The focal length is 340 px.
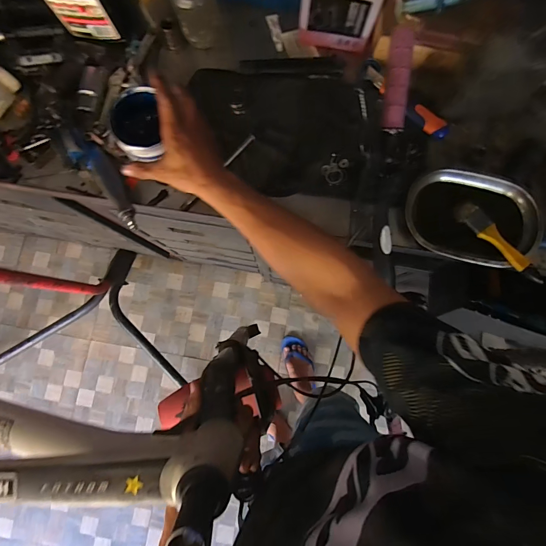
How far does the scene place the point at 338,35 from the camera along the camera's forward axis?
0.586 m

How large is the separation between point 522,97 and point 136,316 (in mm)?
1349

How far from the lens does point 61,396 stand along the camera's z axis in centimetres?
136.6

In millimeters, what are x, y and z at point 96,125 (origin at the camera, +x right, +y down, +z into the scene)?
(-312, -261, 597)

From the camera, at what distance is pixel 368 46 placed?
0.598 m

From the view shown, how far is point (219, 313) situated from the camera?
55.27 inches

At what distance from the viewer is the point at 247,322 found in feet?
4.563

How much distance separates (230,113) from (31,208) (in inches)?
24.56

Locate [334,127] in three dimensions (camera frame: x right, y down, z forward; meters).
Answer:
(0.110, -0.261, 0.604)

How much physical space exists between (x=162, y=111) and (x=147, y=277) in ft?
3.448

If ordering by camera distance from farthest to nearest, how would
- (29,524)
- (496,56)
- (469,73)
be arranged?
(29,524) → (469,73) → (496,56)

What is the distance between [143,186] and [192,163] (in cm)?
17.3

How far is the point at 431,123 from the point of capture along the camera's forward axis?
577mm

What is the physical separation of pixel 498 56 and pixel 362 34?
224mm

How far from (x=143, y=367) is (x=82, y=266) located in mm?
491

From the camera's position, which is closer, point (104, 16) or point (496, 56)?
point (496, 56)

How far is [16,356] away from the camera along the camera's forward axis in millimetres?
1345

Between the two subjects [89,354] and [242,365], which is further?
[89,354]

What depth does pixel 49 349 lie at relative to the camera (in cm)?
137.9

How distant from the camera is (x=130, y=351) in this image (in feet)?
4.493

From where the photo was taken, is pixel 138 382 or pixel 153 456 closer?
pixel 153 456

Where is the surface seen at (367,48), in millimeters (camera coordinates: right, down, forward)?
(167, -400, 599)

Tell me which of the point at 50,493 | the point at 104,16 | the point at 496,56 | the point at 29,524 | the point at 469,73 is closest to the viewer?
the point at 50,493
